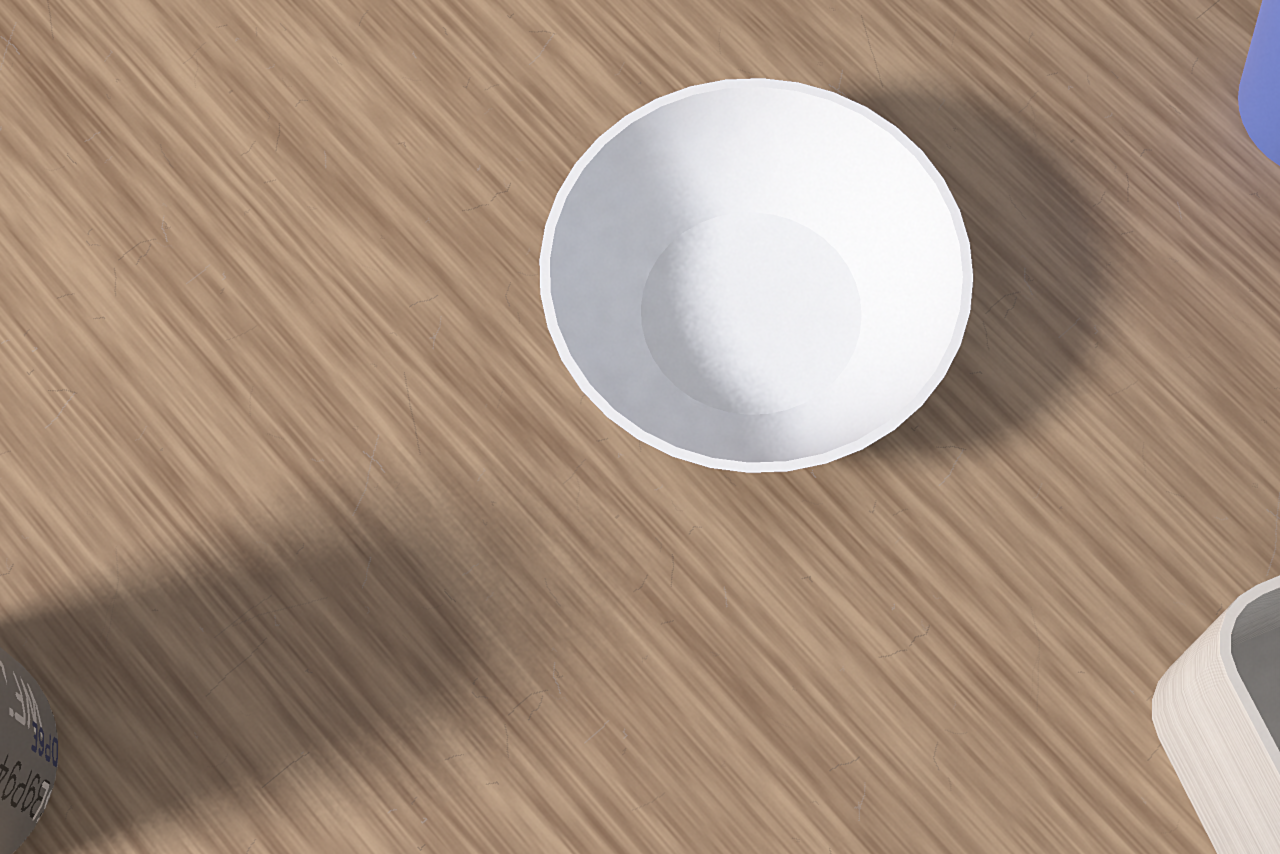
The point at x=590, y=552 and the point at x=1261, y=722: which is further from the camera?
point at x=590, y=552
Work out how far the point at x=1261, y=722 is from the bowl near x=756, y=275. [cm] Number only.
20.9
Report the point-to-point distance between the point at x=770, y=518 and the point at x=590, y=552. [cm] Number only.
5.4
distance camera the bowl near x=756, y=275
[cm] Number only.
63.2
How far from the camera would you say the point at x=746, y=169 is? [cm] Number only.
63.5
